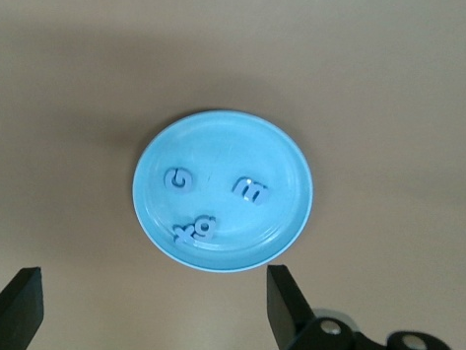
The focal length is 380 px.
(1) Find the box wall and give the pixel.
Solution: not in the image
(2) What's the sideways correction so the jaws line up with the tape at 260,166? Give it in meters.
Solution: not found
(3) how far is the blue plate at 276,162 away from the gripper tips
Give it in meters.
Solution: 0.285 m
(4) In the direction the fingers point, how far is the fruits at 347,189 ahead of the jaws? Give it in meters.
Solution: not visible
